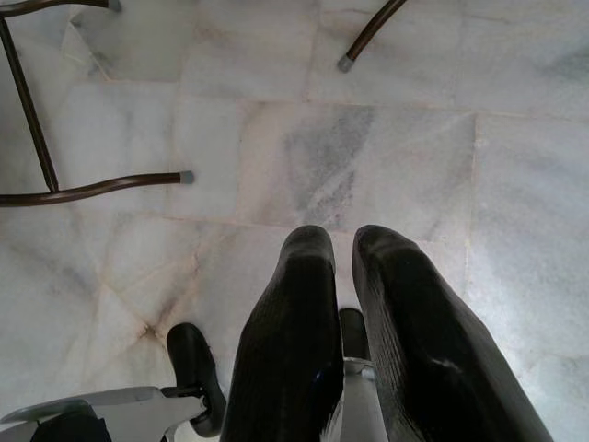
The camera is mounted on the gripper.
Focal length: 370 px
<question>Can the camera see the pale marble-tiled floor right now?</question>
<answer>yes</answer>
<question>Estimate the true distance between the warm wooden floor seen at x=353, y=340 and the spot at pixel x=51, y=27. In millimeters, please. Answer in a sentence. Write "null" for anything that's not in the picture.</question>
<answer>null</answer>
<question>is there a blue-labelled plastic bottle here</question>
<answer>no</answer>
